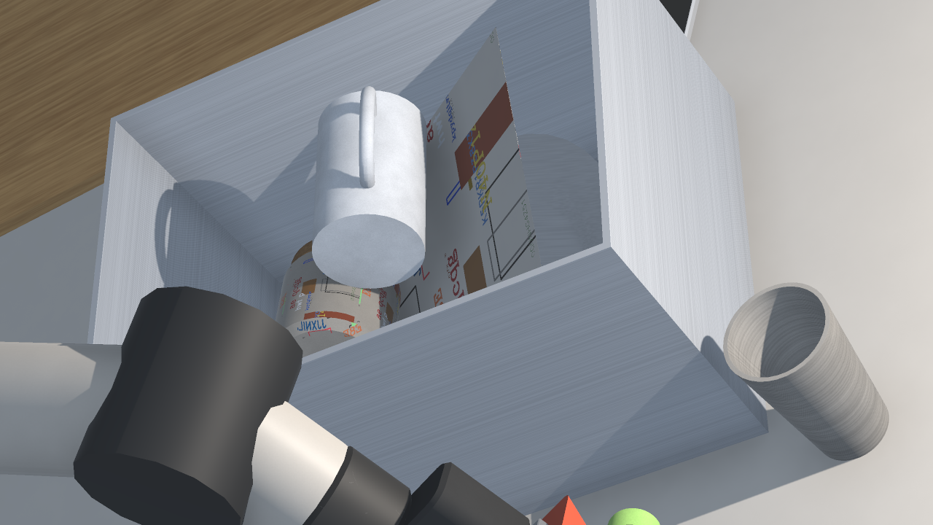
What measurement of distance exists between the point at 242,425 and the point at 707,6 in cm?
87.0

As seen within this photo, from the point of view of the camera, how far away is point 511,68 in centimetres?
189.9

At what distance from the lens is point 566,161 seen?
183.4 centimetres

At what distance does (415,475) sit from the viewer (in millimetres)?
1774

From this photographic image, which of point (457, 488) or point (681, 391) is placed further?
point (681, 391)

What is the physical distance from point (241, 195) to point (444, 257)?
0.805 ft

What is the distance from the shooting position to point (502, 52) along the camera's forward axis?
6.186ft

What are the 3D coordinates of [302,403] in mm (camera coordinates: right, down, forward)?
(-106, 91, 1712)

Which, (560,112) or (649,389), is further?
(560,112)

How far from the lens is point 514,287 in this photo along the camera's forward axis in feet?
5.328

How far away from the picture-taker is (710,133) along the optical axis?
73.01 inches

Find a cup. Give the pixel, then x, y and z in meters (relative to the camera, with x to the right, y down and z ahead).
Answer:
(818, 384), at (0.215, 0.075, 1.622)

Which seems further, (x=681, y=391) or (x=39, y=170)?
(x=39, y=170)

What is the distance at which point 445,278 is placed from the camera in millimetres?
1811

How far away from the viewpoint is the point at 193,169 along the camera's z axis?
197.7 centimetres

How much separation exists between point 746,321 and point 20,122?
2.187 meters

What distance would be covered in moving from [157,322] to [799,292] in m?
0.532

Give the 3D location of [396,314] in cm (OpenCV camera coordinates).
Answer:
(-4.9, 3.6, 183.5)
